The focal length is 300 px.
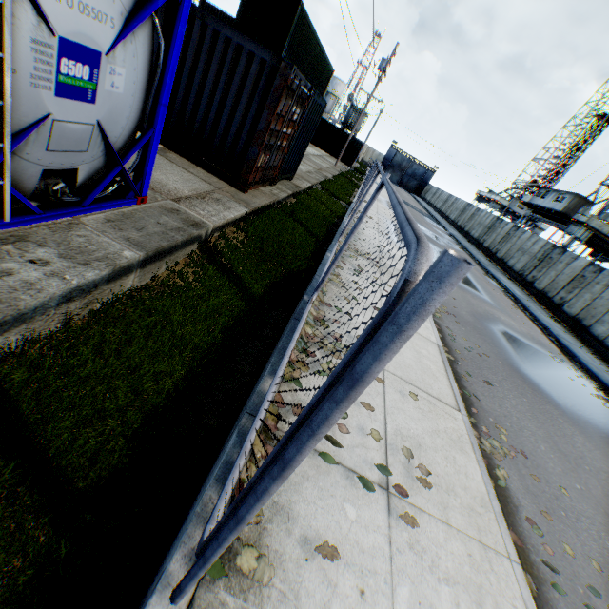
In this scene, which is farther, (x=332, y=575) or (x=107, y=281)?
(x=107, y=281)

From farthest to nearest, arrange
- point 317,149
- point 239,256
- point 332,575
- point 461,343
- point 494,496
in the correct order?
1. point 317,149
2. point 461,343
3. point 239,256
4. point 494,496
5. point 332,575

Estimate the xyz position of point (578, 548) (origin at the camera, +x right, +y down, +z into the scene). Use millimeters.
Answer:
(3364, 3001, 3744)

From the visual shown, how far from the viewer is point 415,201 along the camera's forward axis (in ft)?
170

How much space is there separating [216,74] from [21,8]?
5563 millimetres

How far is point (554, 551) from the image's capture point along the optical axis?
3.52 m

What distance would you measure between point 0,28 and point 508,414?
26.8 feet

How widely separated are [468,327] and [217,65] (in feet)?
30.6

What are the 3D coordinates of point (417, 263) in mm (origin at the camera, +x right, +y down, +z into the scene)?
(296, -109, 798)

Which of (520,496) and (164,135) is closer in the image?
(520,496)

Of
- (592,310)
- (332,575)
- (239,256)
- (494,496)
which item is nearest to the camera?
(332,575)

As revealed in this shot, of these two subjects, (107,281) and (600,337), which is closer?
(107,281)

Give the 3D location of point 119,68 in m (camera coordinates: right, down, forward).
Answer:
(-2.05, -2.62, 3.37)

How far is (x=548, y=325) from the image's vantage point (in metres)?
14.5

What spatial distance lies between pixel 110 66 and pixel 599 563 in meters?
8.04

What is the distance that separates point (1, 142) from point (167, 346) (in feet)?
8.13

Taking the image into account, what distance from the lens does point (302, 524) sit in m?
2.25

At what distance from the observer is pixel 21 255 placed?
2975 millimetres

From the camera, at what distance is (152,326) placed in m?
3.90

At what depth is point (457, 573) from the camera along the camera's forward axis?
8.29 feet

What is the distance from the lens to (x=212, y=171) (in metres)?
7.99

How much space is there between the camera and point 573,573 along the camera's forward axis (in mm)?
3395

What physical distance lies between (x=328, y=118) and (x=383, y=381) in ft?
289
